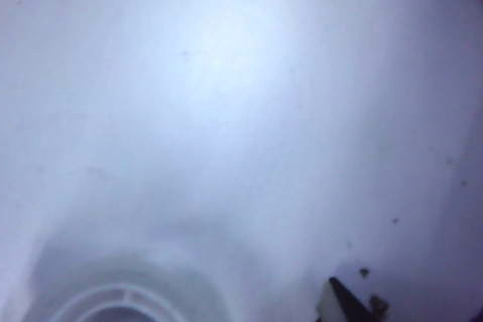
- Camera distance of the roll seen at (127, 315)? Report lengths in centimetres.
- The estimated depth of the roll seen at (127, 315) from the camera is 10.6 centimeters.
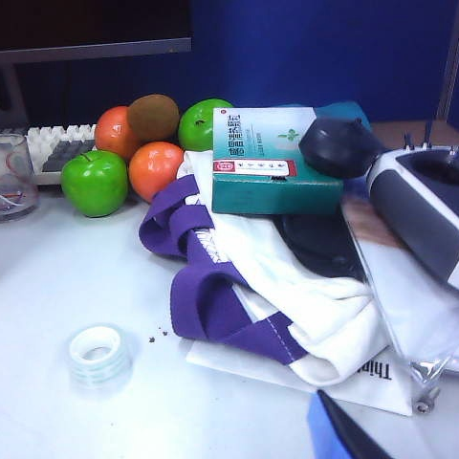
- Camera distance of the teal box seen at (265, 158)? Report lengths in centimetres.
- The estimated depth of the teal box seen at (265, 158) from the camera is 38.7 centimeters.
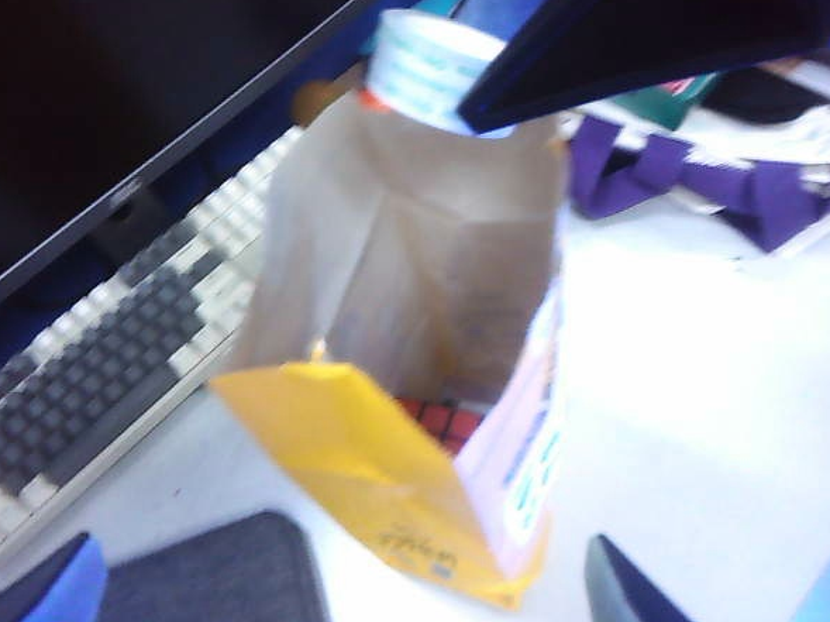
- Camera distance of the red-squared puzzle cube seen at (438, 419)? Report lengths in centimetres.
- The estimated depth of the red-squared puzzle cube seen at (438, 419) from the camera is 42.0 centimeters.
